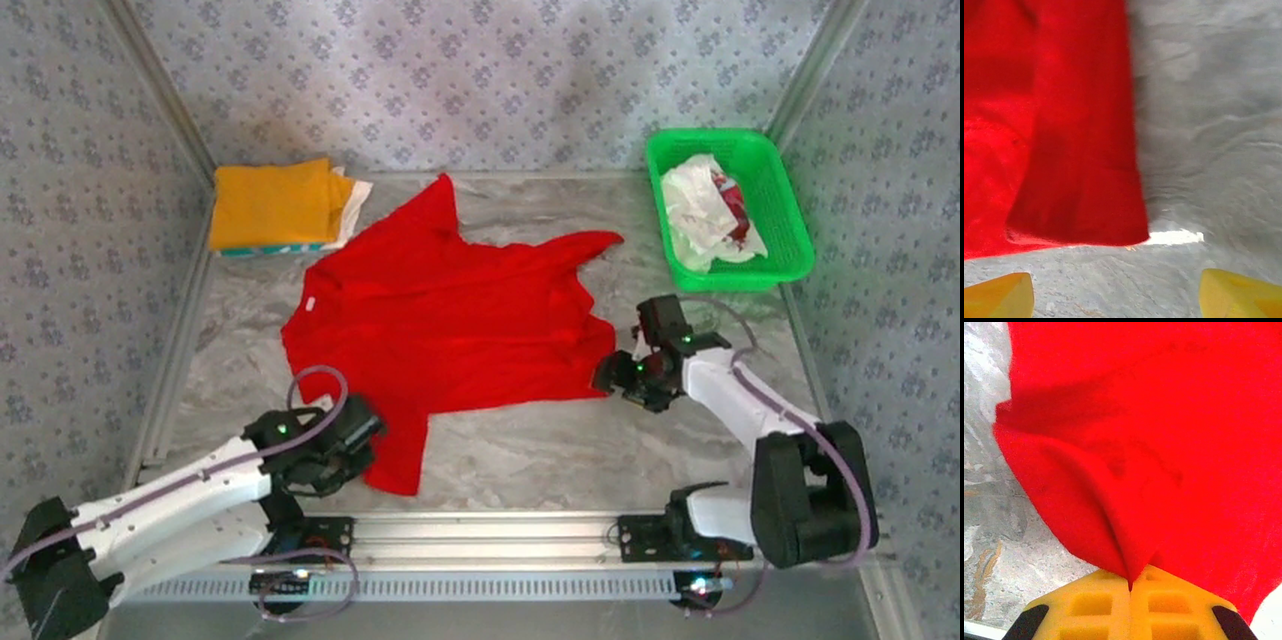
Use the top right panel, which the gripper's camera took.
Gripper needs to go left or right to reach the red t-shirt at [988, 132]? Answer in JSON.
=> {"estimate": "left"}
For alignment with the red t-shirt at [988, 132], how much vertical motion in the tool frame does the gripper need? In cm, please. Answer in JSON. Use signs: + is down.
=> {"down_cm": -3.8}
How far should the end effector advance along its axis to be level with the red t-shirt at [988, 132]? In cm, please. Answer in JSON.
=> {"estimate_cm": 4.5}
